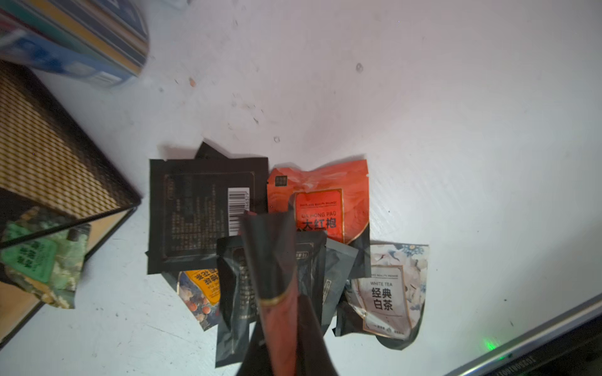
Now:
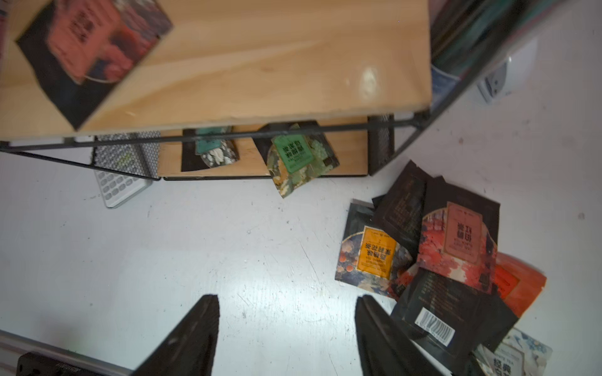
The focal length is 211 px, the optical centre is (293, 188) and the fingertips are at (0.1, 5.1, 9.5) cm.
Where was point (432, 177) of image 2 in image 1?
[195, 152]
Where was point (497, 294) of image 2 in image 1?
[323, 237]
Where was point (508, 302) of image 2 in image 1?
[347, 220]
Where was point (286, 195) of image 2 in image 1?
[72, 304]
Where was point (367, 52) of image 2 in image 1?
out of view
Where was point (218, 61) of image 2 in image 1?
out of view
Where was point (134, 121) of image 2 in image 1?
out of view
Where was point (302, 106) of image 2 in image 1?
out of view
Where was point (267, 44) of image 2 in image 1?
out of view
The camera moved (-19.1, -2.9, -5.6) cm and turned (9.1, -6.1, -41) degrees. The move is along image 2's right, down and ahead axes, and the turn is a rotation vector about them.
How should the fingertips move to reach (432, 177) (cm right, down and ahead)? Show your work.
Match in image 1: (195, 152)
Lens distortion: small
Corrected for the turn = (195, 152) rotated by (-9.1, 6.1, 41) degrees = (255, 140)
Parallax in x = 255 - 432 = -177 px
Pixels from centre = 255 - 293 = -38 px
Depth = (focal length * move right - pixels from centre * move ahead) / parallax = (211 * (-19.1) - (-38) * (-5.6)) / (-177) = (-4030.1 - 212.8) / (-177) = -4242.9 / (-177) = 24.0 cm
Right of the camera = (x - centre x) * depth / focal length = (432 - 293) * 24.0 / 211 = 15.8 cm
Down from the camera = (y - centre y) * depth / focal length = (177 - 188) * 24.0 / 211 = -1.3 cm
Offset = (right, down, depth) - fingertips = (15.8, -1.3, 24.0) - (0.1, 5.1, 9.5) = (15.7, -6.4, 14.5) cm
Would closing now pinch that exact spot? no
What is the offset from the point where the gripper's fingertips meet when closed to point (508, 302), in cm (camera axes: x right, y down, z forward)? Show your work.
Match in image 1: (347, 220)
Lens distortion: small
Corrected for the turn = (347, 220) rotated by (-9.1, 6.1, 41) degrees = (324, 292)
Parallax in x = 324 - 508 = -184 px
Pixels from centre = 324 - 293 = 31 px
Depth = (focal length * move right - pixels from centre * move ahead) / parallax = (211 * (-19.1) - 31 * (-5.6)) / (-184) = (-4030.1 - (-173.6)) / (-184) = -3856.5 / (-184) = 21.0 cm
Right of the camera ~ 21.5 cm
Down from the camera ~ 10.7 cm
Offset = (right, down, depth) - fingertips = (21.5, 10.7, 21.0) - (0.1, 5.1, 9.5) = (21.4, 5.6, 11.5) cm
Would closing now pinch that exact spot? no
